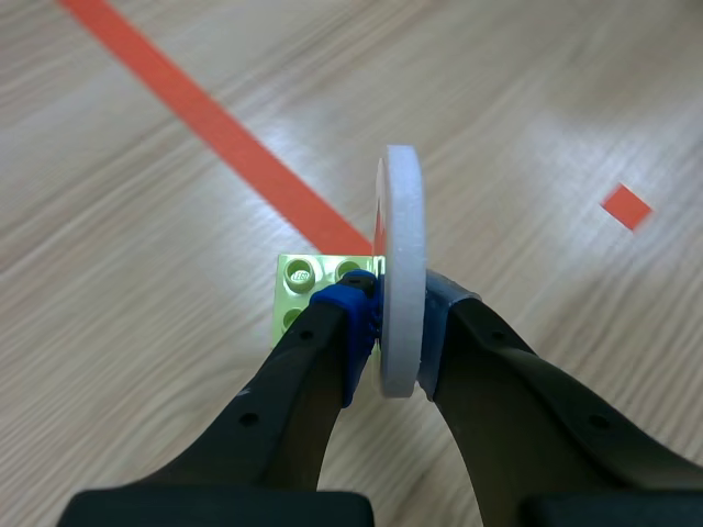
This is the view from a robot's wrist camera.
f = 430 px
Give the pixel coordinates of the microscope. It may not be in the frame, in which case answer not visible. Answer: not visible
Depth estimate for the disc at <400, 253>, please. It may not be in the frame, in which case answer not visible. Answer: About 11.0 centimetres
